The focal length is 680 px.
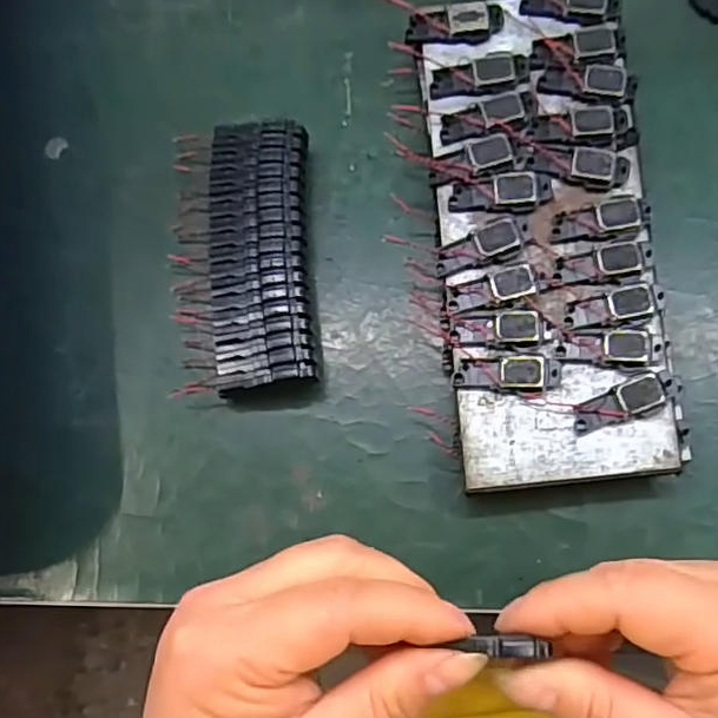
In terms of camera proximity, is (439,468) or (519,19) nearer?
(439,468)

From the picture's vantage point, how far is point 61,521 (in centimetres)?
28.1

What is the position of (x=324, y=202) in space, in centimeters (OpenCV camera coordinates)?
(-1.2, -6.2, 31.0)

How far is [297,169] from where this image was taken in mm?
299

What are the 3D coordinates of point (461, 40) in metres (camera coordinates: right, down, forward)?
(0.044, -0.124, 0.302)

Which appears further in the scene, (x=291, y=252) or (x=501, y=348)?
(x=291, y=252)

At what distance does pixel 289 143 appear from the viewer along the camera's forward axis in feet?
0.986

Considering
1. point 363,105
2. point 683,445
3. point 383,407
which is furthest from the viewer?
point 363,105

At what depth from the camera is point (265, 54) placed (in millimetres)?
336

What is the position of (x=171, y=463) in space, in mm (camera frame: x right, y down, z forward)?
(-73, 44, 280)

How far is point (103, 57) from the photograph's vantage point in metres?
0.348

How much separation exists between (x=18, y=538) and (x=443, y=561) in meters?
0.168

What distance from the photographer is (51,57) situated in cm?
35.0

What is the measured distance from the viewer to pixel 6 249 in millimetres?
324

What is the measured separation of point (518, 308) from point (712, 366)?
0.083 meters

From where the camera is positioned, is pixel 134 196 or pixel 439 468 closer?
pixel 439 468

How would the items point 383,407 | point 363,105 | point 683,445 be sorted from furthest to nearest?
1. point 363,105
2. point 383,407
3. point 683,445

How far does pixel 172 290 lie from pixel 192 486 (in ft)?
0.270

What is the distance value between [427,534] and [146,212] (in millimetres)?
180

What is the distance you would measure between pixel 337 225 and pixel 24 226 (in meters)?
0.133

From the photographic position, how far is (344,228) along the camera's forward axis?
1.000ft

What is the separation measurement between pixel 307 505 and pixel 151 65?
20.7cm

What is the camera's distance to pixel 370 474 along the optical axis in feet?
0.883
